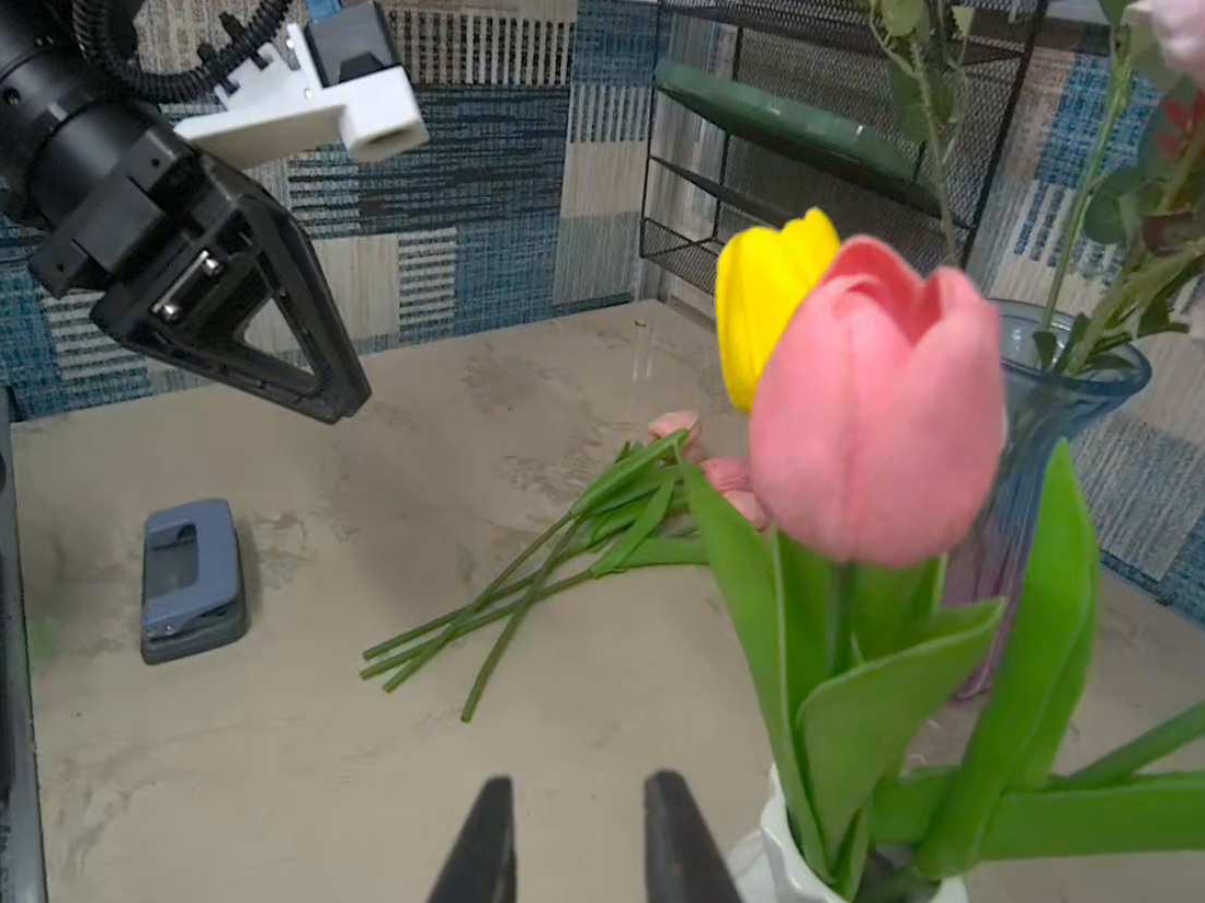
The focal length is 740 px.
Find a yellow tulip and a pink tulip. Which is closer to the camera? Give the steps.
Yellow tulip: at (774, 263), depth: about 16.3 cm
Pink tulip: at (876, 427), depth: about 10.5 cm
Comparison: 10.5 < 16.3
Answer: pink tulip
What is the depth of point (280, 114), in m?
0.280
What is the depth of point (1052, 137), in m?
0.619
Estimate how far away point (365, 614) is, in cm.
48.8
